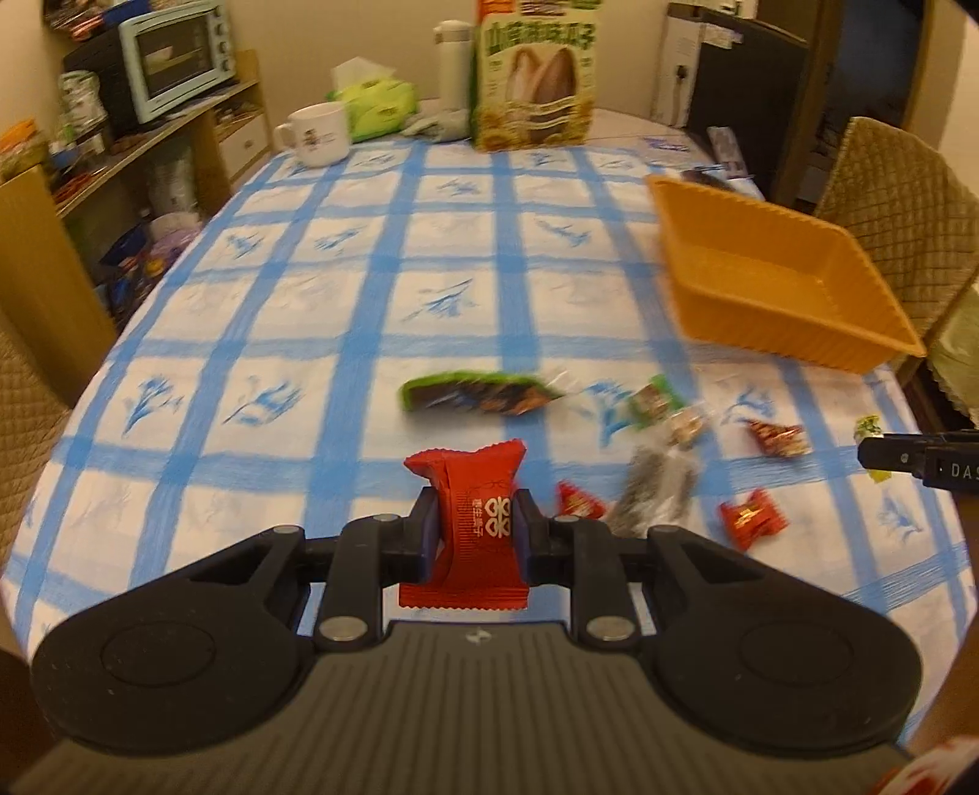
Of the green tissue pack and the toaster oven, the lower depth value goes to the green tissue pack.
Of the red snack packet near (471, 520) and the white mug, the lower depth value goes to the red snack packet.
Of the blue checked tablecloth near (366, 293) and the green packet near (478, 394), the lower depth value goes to the green packet.
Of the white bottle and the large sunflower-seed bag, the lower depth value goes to the large sunflower-seed bag.
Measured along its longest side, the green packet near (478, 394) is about 10.2 cm.
